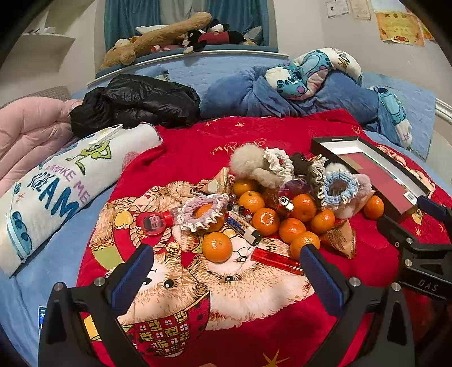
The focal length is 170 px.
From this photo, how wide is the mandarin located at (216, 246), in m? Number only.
0.038
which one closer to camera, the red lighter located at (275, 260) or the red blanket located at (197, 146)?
red lighter
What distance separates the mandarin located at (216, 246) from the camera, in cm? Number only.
19.4
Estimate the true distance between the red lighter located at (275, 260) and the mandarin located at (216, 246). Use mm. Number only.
72
